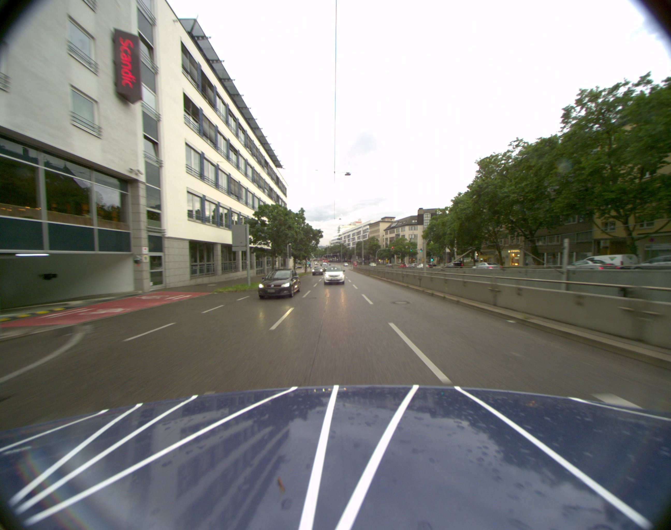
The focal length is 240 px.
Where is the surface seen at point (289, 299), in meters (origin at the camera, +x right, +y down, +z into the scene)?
(-2.38, 1.58, 11.81)

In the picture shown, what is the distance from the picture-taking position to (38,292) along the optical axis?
13461 mm

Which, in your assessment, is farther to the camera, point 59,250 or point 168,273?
point 168,273

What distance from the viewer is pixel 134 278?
1329cm

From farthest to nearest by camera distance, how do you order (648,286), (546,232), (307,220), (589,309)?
(546,232) > (307,220) > (648,286) > (589,309)

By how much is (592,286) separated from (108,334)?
2086cm

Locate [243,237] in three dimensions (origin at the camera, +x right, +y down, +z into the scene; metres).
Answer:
(-6.52, -2.13, 16.43)

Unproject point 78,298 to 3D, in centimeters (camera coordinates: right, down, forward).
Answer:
(-1479, 177, 1348)

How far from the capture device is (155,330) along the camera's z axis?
6.59 meters

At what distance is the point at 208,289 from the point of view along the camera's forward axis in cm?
1614

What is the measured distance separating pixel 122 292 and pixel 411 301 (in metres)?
15.9

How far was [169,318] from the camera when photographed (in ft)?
26.0

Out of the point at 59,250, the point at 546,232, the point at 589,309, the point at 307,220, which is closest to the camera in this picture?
the point at 589,309

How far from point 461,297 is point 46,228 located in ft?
54.8

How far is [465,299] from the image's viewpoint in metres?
9.03

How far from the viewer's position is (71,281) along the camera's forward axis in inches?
529

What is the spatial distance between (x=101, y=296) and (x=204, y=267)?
6.99 m

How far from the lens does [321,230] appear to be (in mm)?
33926

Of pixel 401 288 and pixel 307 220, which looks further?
pixel 307 220

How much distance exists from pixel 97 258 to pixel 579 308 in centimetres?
2046

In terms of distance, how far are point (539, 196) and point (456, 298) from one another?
29353 mm

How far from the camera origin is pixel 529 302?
6.02 m

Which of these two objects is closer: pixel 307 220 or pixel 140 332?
pixel 140 332
